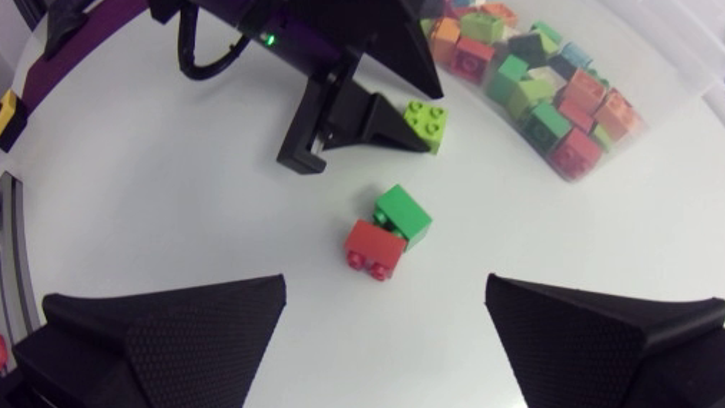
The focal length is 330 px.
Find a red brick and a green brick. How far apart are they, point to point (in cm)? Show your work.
Red brick: at (373, 249), depth ≈ 18.3 cm
Green brick: at (403, 215), depth ≈ 19.2 cm
Difference in the image plane ≈ 2.6 cm
Depth difference = 19.2 − 18.3 = 0.9 cm
Distance = √(difference in the image plane² + depth difference²) = √(2.6² + 0.9²) = 2.8 cm
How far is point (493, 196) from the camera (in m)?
0.235
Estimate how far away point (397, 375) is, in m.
0.182
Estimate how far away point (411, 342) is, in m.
0.191
